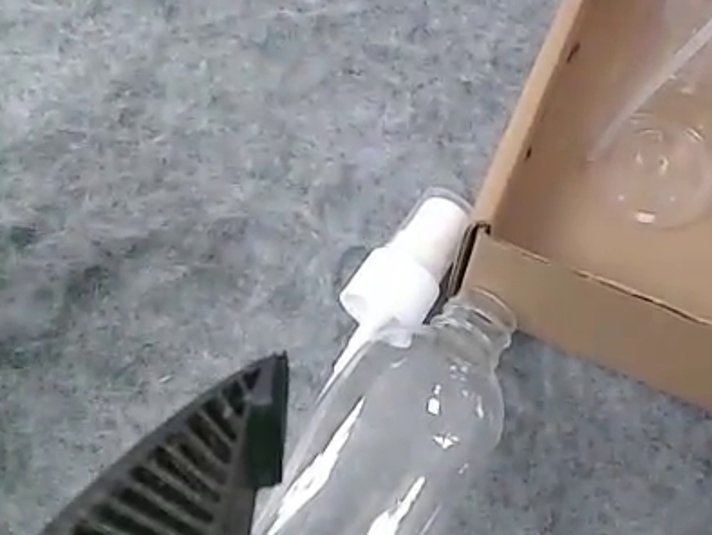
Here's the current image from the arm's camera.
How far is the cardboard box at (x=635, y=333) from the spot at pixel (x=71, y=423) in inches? Roughly 5.8 inches.
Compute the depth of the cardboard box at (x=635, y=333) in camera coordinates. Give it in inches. About 7.7 inches from the camera.
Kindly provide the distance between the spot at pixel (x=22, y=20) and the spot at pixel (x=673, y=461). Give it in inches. About 9.5 inches.
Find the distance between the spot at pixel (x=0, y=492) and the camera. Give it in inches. It's 8.4 inches away.
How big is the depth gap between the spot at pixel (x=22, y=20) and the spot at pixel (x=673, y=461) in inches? 2.4 inches farther.
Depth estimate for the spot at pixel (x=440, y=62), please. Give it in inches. Somewhere near 10.4 inches.
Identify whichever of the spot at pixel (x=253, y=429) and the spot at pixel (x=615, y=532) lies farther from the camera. The spot at pixel (x=615, y=532), it's more distant.
